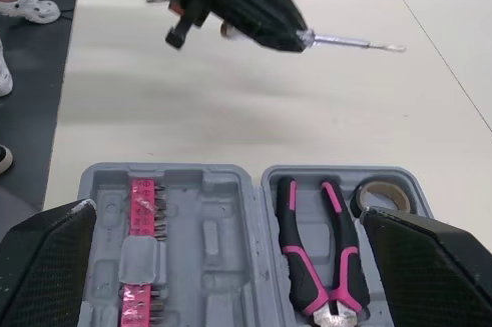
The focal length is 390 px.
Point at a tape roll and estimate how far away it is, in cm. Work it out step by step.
Pixel: (376, 192)
Edge pixels: (351, 200), (407, 194)
Span in pixels = sqrt((407 - 351)**2 + (200 - 194)**2) = 56 px
Physical span ~ 4.3 cm
Distance = focal length * physical span / span in pixels = 390 * 4.3 / 56 = 29.9 cm
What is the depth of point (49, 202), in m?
0.282
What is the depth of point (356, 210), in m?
0.278
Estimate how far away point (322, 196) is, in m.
0.289
